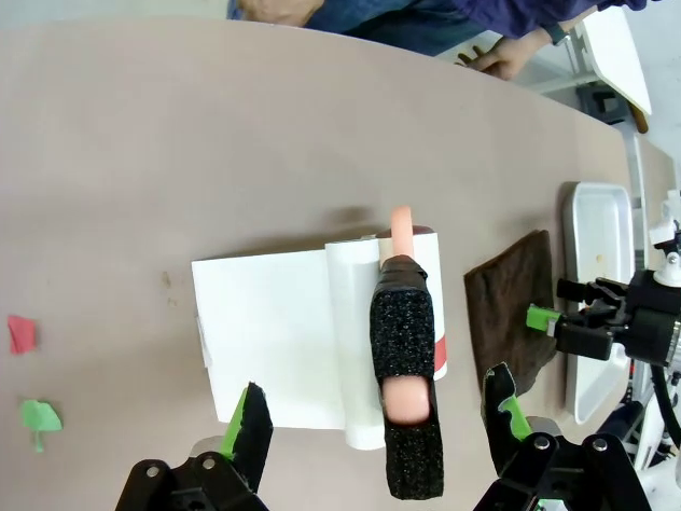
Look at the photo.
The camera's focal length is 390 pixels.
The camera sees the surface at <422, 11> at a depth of 17 inches.
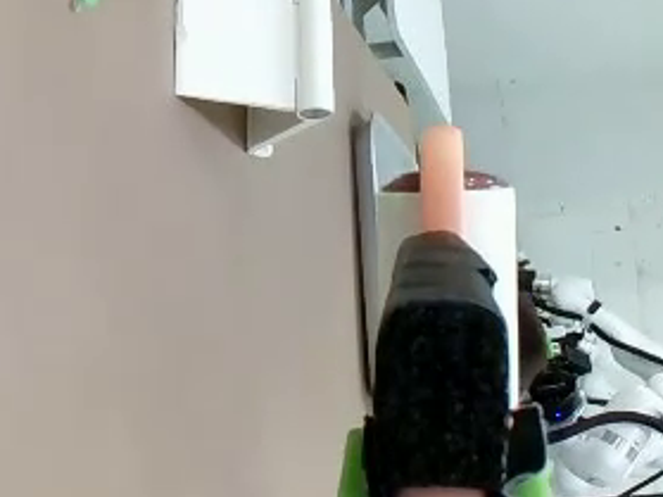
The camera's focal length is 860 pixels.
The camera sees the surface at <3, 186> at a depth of 15 inches.
